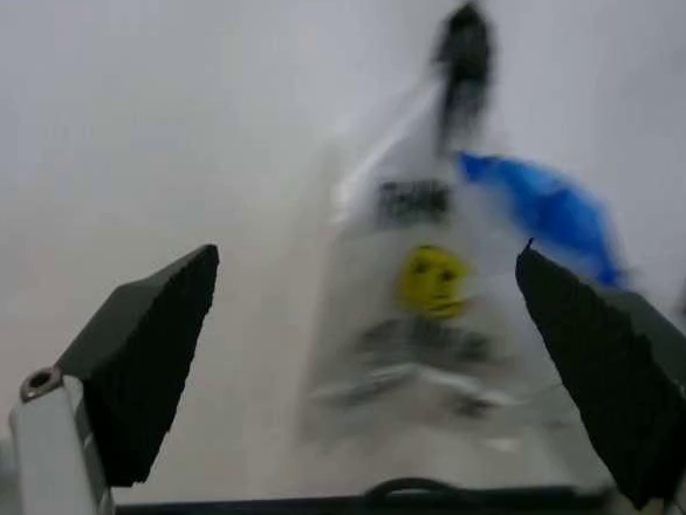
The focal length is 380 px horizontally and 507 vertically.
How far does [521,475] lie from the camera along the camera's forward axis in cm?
71.1

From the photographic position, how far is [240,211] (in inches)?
18.13

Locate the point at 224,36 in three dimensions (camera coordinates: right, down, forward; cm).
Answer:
(-12.6, -17.6, 40.3)

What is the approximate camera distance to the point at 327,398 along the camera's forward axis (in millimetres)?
475

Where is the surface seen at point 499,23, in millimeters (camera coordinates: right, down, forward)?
(188, -210, 460)

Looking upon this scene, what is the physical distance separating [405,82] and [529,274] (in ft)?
1.24

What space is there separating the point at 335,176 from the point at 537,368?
0.34 meters

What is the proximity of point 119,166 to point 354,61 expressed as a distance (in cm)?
27.8

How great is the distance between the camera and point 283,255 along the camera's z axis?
0.49 m

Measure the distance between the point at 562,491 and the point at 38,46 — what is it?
37.94 inches

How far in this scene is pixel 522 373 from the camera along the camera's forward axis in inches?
21.01

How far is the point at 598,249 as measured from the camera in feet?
1.06

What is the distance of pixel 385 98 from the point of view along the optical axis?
458 mm

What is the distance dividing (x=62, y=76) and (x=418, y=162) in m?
0.39

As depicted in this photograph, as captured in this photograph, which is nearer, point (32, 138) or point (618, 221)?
point (32, 138)

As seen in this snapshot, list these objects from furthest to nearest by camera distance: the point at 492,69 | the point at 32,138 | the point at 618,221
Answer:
the point at 618,221, the point at 492,69, the point at 32,138

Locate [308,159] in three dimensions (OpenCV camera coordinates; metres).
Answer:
(-0.041, -0.089, 0.460)

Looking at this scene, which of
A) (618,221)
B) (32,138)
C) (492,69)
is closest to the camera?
(32,138)

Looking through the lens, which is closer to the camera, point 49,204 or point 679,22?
point 49,204

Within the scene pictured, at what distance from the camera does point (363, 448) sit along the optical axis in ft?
2.00

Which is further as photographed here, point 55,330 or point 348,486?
point 348,486

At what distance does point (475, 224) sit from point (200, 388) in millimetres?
401

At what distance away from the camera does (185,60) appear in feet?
1.32
